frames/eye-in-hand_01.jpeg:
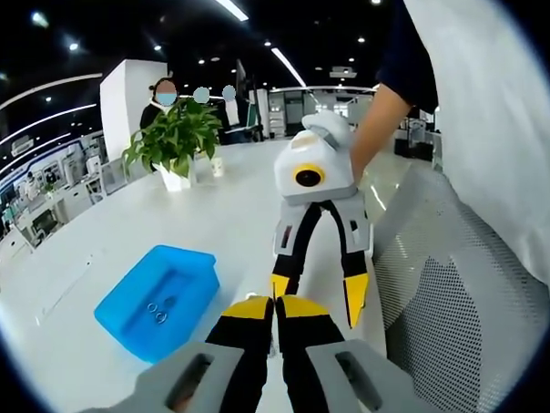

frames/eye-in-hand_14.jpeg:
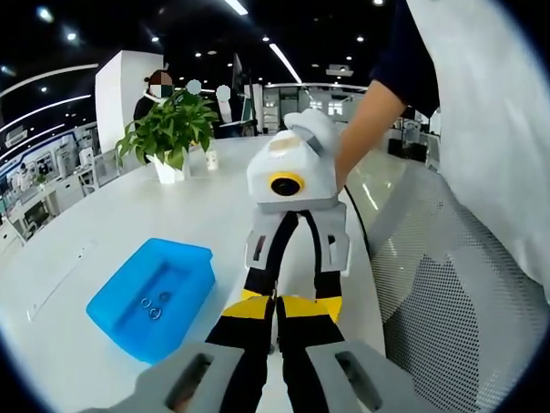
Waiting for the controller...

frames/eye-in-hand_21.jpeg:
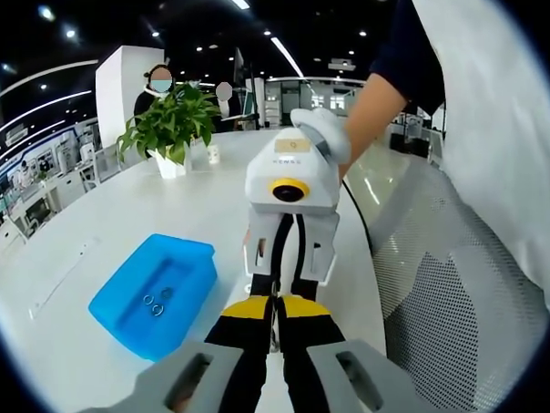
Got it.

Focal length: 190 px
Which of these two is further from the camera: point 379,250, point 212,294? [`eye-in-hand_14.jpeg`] Point 379,250.
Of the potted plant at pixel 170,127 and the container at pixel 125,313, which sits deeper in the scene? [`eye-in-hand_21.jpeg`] The potted plant.
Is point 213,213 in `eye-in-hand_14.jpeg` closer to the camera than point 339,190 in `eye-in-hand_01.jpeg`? No.
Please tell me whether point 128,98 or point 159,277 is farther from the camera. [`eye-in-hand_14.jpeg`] Point 128,98.
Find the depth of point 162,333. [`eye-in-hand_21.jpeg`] 13.1 centimetres.
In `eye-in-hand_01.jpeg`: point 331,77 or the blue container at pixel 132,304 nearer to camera The blue container at pixel 132,304.
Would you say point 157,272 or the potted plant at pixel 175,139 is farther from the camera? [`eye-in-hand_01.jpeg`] The potted plant at pixel 175,139.
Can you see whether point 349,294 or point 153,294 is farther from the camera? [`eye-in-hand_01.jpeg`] Point 153,294.
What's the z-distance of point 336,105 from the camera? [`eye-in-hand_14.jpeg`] 512.5 centimetres.
